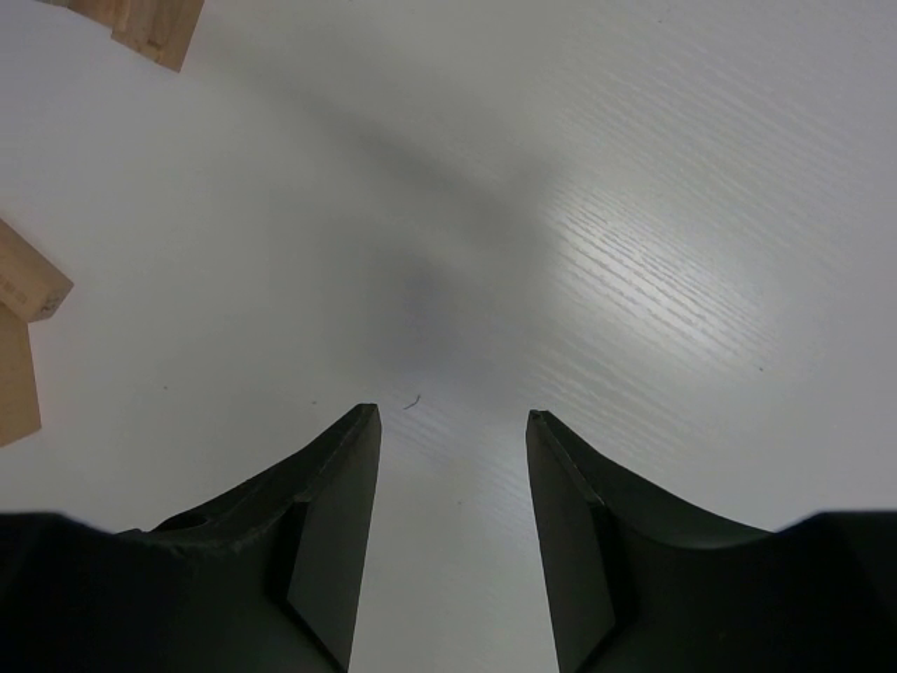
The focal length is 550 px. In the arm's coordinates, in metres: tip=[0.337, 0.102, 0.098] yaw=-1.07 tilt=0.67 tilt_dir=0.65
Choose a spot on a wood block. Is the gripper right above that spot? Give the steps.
Wood block: at (20, 412)
Spot straight below the gripper: (478, 342)
Gap right in the image ~ -0.238 m
Gap up in the image ~ -0.042 m
Image right, in the arm's axes = (cos(yaw), sin(yaw)) = (cos(-1.07), sin(-1.07)) = (0.480, -0.877)
Image up, in the arm's axes = (-sin(yaw), cos(yaw)) = (0.877, 0.480)
Move = gap right * image right + gap up * image up = -0.238 * (0.480, -0.877) + (-0.042) * (0.877, 0.480) = (-0.151, 0.189) m
New position = tip + move = (0.337, 0.102) + (-0.151, 0.189) = (0.186, 0.291) m
Distance to move = sqrt((-0.151)**2 + 0.189**2) = 0.242 m
Lined up (within 0.02 m)? 0.242 >= 0.02, so no
